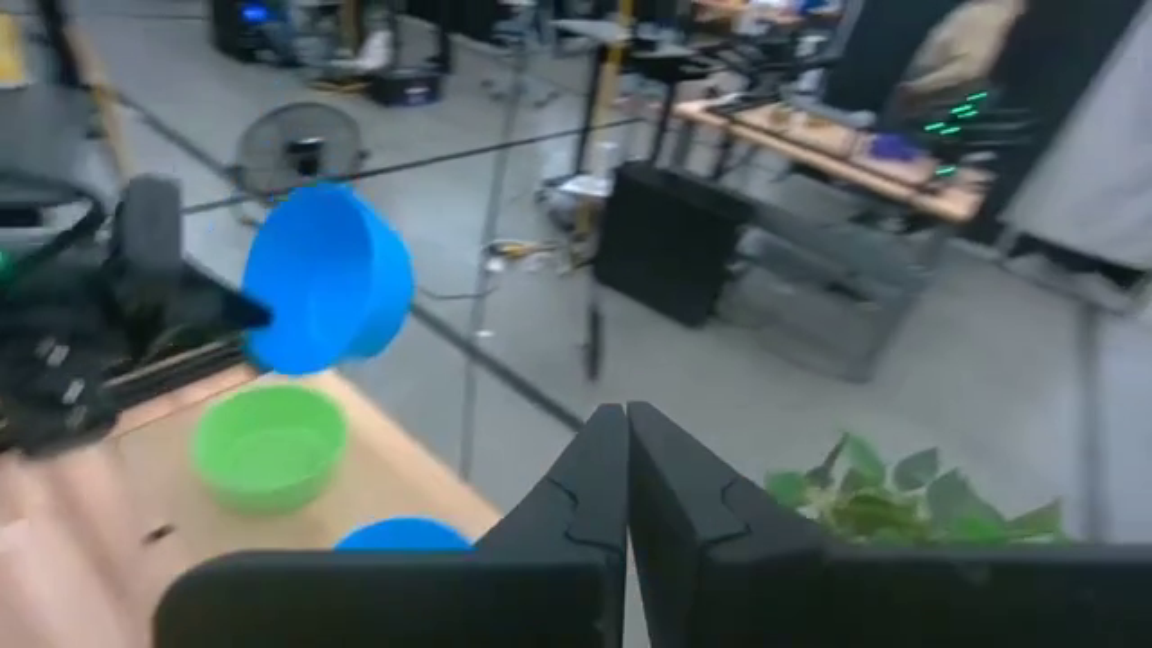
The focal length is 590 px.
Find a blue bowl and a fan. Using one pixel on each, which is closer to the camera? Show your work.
Blue bowl: pixel (330, 279), depth ≈ 39.8 cm
Fan: pixel (301, 146), depth ≈ 252.7 cm
Depths: 39.8 < 252.7
Answer: blue bowl
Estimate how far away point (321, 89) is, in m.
4.24
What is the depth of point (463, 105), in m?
4.54
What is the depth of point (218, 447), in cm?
48.5
